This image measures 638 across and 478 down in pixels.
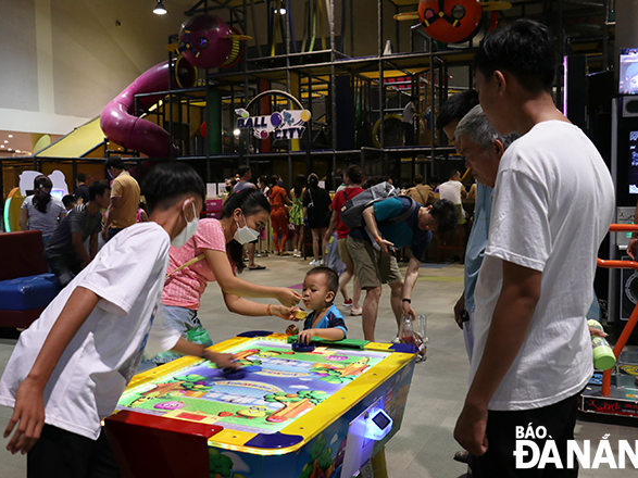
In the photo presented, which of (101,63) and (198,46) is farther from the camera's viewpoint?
(101,63)

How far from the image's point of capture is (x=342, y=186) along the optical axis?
6770 mm

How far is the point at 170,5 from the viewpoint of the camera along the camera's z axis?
66.5 ft

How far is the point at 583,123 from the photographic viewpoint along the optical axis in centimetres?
480

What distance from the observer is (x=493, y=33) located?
1.24 m

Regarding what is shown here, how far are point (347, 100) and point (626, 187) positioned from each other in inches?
289

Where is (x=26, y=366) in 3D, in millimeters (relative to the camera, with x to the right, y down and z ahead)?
(-704, 307, 1367)

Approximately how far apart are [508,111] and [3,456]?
2.92m

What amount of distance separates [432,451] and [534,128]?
209 centimetres

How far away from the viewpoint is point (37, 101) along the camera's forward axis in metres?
18.0

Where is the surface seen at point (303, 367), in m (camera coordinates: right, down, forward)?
(-0.06, 0.47, 2.08)

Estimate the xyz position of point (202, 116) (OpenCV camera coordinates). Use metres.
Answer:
(-4.26, -4.48, 20.83)

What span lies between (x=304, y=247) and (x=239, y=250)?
7.81 metres

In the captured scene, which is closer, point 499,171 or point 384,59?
point 499,171

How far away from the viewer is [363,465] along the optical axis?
1934 millimetres

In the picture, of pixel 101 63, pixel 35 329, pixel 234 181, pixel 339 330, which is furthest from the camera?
pixel 101 63

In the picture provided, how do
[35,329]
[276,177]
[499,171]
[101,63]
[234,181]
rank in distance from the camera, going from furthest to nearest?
[101,63] → [276,177] → [234,181] → [35,329] → [499,171]

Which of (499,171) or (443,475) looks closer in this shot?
(499,171)

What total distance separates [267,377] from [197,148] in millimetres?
15295

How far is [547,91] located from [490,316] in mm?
506

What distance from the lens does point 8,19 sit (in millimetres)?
16942

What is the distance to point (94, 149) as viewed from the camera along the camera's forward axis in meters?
16.6

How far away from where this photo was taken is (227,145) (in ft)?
53.7
